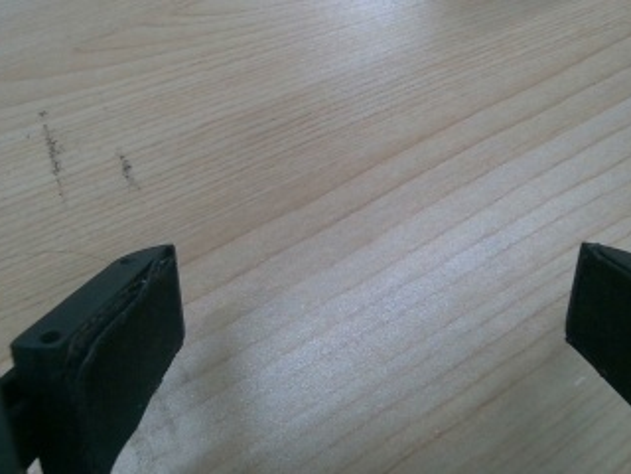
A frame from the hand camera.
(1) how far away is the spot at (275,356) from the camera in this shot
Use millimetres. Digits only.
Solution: 115
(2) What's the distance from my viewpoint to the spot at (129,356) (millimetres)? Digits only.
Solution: 73
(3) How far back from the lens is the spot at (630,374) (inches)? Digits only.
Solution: 3.0
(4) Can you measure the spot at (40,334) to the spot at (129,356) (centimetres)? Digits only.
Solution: 1.5
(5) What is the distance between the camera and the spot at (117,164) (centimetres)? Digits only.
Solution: 14.4
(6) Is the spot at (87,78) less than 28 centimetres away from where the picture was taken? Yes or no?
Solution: Yes.
